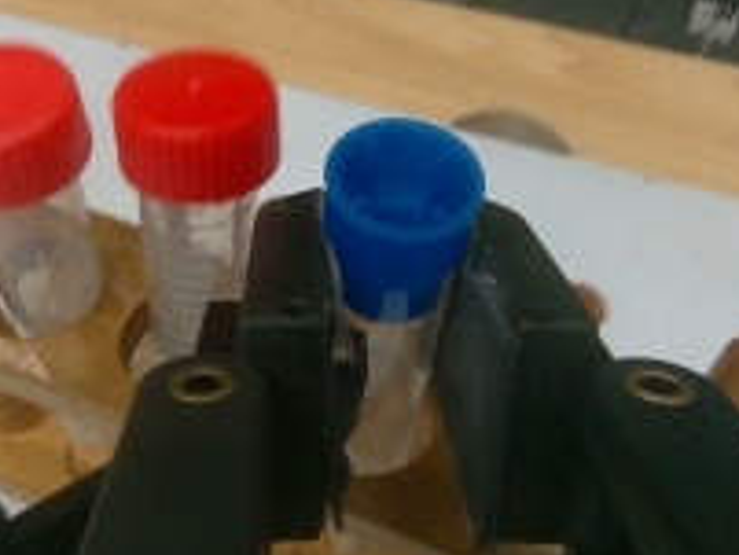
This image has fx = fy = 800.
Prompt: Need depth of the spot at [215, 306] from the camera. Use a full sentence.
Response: Measured from the camera, the spot at [215, 306] is 0.096 m away.

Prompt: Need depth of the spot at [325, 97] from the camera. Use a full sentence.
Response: Measured from the camera, the spot at [325, 97] is 0.289 m away.

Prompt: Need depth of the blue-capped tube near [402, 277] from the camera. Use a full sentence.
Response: Measured from the camera, the blue-capped tube near [402, 277] is 0.083 m away.

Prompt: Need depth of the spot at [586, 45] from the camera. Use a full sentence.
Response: Measured from the camera, the spot at [586, 45] is 0.345 m away.

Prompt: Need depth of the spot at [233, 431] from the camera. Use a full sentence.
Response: Measured from the camera, the spot at [233, 431] is 0.063 m away.

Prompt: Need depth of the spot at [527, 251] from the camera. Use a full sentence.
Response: Measured from the camera, the spot at [527, 251] is 0.089 m away.

